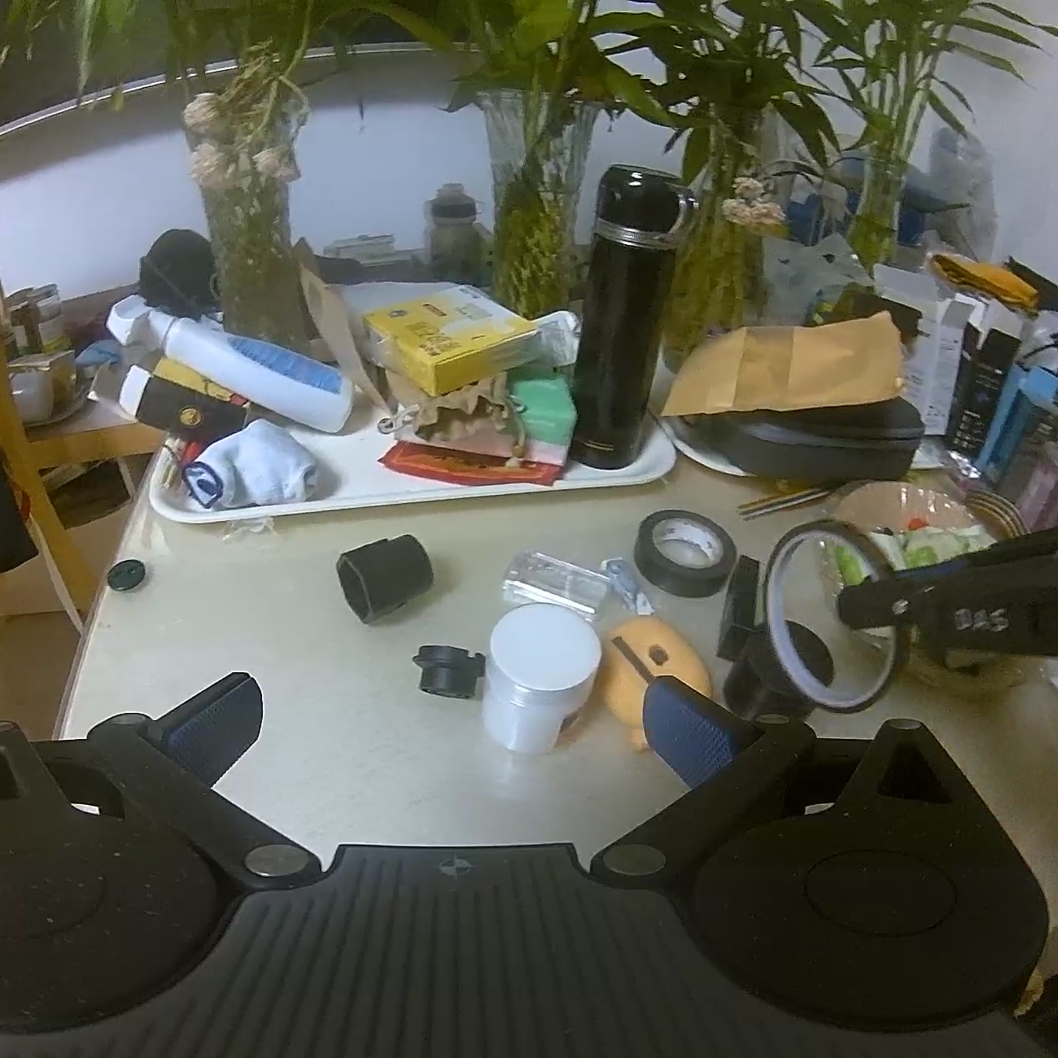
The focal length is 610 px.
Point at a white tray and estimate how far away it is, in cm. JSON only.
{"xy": [426, 488], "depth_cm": 45.3}
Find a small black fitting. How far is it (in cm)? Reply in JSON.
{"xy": [447, 671], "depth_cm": 30.0}
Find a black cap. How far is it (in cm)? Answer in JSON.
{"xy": [385, 577], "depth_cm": 34.2}
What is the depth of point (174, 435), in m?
0.463
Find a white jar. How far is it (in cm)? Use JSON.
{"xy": [540, 684], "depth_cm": 25.7}
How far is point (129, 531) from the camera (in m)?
0.418
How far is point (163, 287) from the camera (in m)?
0.675
